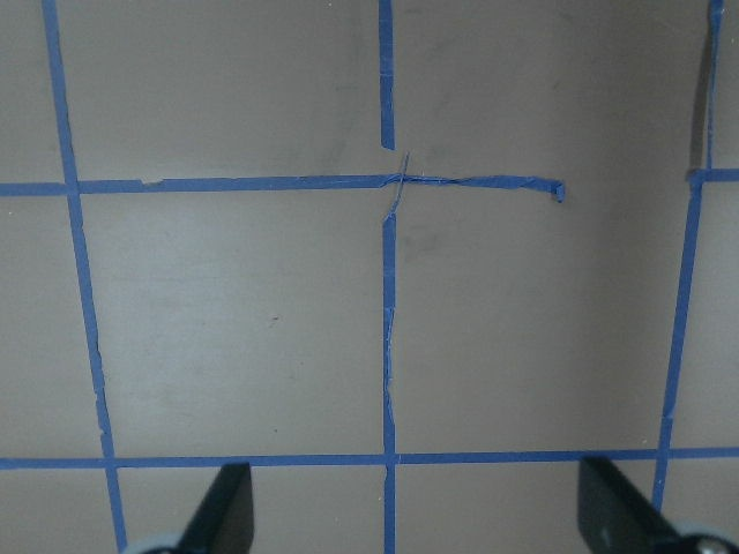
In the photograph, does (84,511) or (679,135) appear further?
(84,511)

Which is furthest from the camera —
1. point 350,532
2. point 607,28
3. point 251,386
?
point 350,532

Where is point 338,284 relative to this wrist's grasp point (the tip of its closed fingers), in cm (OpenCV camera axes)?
(-3.8, -5.3, 27.0)

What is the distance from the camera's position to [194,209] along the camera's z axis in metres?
0.42

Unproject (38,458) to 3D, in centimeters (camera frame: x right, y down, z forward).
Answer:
(-29.1, 15.8, 46.7)

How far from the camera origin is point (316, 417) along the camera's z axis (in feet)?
1.50

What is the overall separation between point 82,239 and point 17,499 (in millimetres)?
251

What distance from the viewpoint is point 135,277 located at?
429mm

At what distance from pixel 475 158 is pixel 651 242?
0.513 feet

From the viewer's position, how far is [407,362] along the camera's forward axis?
1.464ft

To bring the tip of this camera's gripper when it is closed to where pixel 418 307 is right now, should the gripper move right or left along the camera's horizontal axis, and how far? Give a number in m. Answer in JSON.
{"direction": "right", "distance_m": 0.026}

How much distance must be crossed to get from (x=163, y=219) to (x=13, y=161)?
0.12m

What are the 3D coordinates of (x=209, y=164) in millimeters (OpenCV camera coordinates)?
(-123, -87, 408)

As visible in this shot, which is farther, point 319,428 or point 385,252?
point 319,428

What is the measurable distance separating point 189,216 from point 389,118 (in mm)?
171

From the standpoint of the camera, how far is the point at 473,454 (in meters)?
0.47

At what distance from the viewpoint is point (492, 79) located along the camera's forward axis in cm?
39.3

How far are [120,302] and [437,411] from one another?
27.6cm

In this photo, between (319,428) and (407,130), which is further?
(319,428)

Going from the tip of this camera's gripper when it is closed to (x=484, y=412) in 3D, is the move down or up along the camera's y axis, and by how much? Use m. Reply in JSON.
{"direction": "down", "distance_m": 0.056}

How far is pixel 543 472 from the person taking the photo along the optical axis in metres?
0.47

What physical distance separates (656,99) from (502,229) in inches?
5.73

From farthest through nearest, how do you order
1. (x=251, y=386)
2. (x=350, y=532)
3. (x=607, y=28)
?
(x=350, y=532)
(x=251, y=386)
(x=607, y=28)

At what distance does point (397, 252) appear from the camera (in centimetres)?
42.4

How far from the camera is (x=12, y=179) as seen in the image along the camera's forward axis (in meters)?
0.41

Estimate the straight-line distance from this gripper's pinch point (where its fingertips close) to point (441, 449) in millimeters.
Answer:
322

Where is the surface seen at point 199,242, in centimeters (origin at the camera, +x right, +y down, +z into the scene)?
(-13.5, -2.8, 42.2)
